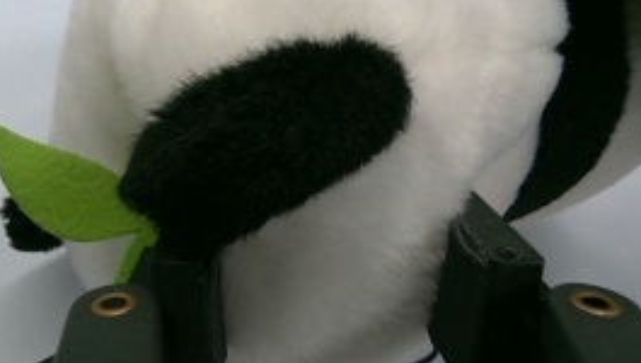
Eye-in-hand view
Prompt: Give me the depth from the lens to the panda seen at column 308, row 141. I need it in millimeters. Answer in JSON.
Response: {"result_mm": 94}

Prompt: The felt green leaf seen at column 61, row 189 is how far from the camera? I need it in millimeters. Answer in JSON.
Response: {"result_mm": 99}

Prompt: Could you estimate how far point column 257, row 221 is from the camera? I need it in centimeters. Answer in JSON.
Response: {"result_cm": 9.2}

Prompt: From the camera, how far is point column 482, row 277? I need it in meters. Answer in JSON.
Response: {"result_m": 0.077}

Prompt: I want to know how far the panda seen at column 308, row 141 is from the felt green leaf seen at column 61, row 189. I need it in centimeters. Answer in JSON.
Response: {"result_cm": 5.0}

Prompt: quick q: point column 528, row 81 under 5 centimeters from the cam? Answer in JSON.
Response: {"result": false}

